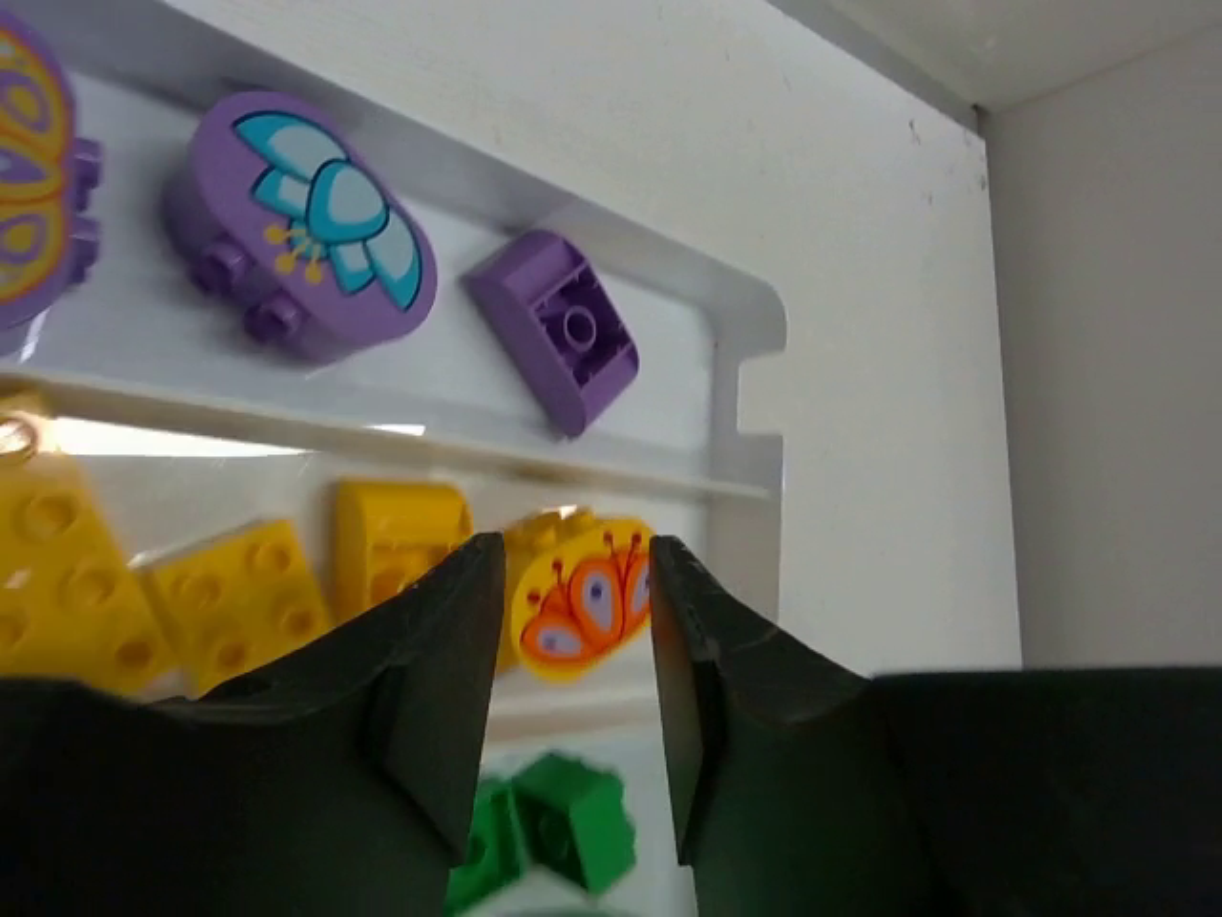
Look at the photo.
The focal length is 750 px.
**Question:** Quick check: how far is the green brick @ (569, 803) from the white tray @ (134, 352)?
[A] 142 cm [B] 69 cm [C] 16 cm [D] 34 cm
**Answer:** [C]

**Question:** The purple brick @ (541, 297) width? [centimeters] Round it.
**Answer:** 4 cm

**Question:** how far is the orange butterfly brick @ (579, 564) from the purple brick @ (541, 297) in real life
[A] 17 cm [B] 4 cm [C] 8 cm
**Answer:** [C]

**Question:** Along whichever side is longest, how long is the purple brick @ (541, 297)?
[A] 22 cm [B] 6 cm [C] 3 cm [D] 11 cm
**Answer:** [B]

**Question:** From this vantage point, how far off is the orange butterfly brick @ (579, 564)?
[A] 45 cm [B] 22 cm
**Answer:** [B]

